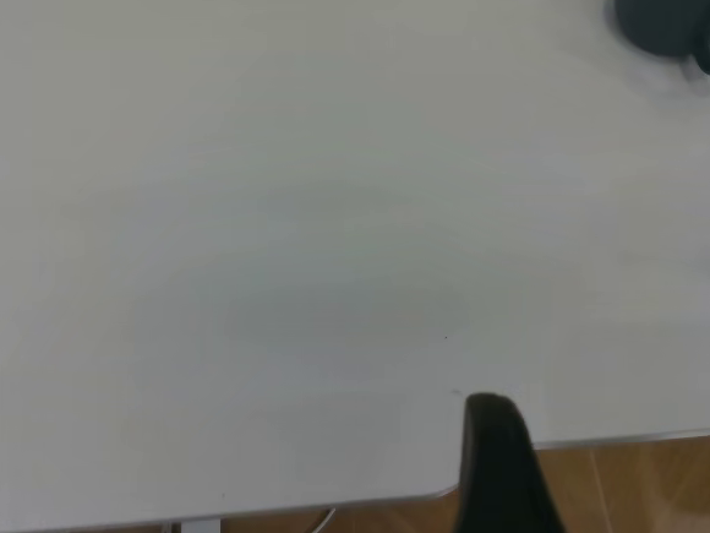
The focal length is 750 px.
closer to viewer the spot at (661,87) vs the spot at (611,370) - The spot at (611,370)
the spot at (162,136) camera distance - 20.6 inches
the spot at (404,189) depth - 19.9 inches
